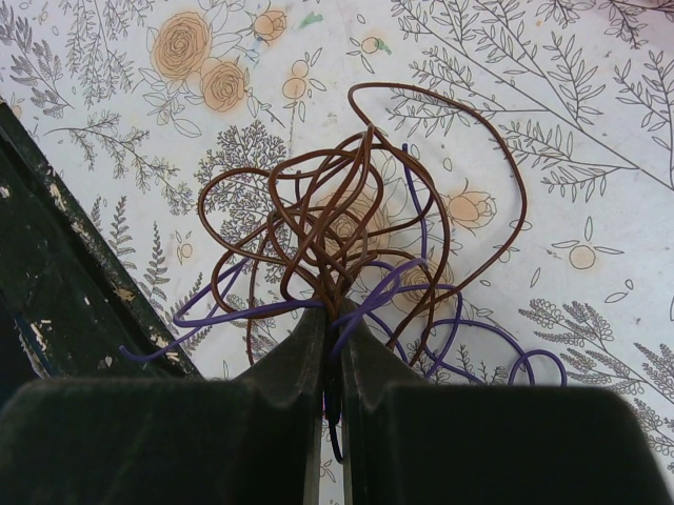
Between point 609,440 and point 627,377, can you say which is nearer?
point 609,440

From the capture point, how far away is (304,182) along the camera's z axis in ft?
0.680

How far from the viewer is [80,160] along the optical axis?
0.254 meters

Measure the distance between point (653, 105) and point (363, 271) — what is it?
0.129 meters

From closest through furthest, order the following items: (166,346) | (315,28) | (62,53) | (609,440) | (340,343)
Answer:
(609,440), (340,343), (315,28), (166,346), (62,53)

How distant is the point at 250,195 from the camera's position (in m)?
0.211

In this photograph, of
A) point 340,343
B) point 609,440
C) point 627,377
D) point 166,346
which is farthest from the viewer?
point 166,346

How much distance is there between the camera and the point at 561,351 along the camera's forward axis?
0.160m

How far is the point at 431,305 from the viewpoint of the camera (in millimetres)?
176

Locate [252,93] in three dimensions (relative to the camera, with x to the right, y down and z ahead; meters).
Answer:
(-0.044, -0.085, 0.214)

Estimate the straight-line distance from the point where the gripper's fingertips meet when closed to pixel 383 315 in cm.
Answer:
4.2

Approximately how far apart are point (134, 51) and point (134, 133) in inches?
1.98

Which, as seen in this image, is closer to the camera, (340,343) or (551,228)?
(340,343)

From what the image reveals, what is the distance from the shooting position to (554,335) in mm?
161

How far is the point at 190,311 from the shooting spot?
0.723 ft

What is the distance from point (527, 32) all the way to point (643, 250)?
10.0 centimetres

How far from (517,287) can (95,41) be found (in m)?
0.282

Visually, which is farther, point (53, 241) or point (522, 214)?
point (53, 241)

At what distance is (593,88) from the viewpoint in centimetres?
16.1

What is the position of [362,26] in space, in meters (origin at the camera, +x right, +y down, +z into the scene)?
(0.012, -0.109, 0.195)

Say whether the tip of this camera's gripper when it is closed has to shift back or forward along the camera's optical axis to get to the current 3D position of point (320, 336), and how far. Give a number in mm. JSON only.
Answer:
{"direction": "back", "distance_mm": 42}

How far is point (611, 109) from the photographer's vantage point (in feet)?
0.520

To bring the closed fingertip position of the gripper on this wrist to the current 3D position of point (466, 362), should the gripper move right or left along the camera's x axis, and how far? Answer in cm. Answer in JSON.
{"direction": "right", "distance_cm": 5.5}

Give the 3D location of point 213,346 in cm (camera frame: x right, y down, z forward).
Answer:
(-6.4, 4.6, 21.4)

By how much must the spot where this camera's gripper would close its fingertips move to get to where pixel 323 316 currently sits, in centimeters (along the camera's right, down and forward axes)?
(-0.3, -0.1, -2.4)

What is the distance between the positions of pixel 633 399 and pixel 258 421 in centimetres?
16.6
